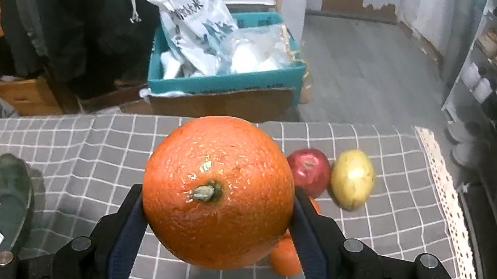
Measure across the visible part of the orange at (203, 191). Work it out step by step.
True span ≈ 5.2 cm
Opposite edges: (143, 188), (293, 196)
Apparent span = √((293 - 143)² + (196 - 188)²) = 150 px
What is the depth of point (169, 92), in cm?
59.1
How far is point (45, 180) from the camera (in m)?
0.386
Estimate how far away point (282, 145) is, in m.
0.409
